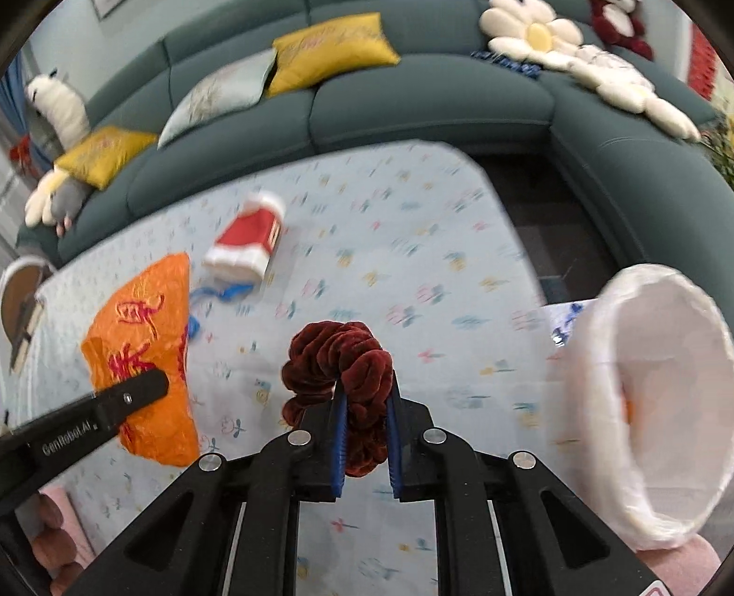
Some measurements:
Prompt: Is the surface at (317, 206) further back in the scene than the surface at (315, 104)? Format: JSON
Response: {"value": false}

Prompt: Would you say the surface at (462, 343) sits under 50 cm away from the camera? Format: JSON
Response: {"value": true}

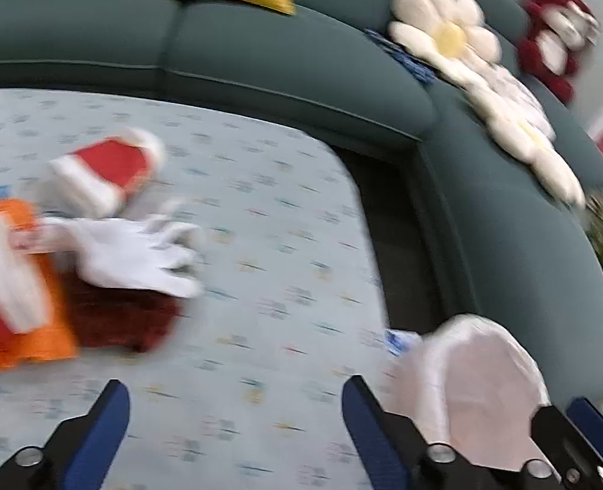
Prompt: Is the surface at (351, 239) further back in the scene than the surface at (168, 459)? Format: JSON
Response: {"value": true}

Prompt: Would you say the surface at (6, 78) sits under 20 cm away from the camera? Format: JSON
Response: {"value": false}

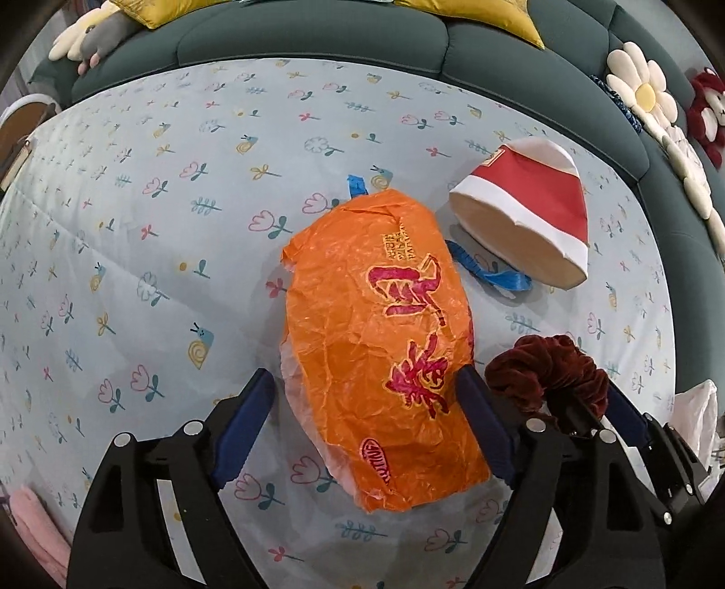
Prompt: Is the surface at (170, 415) further back in the scene than the surface at (419, 72)? Format: JSON
Response: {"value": false}

Prompt: Would you say the surface at (434, 462) sits under 4 cm away from the camera? Format: JSON
Response: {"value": false}

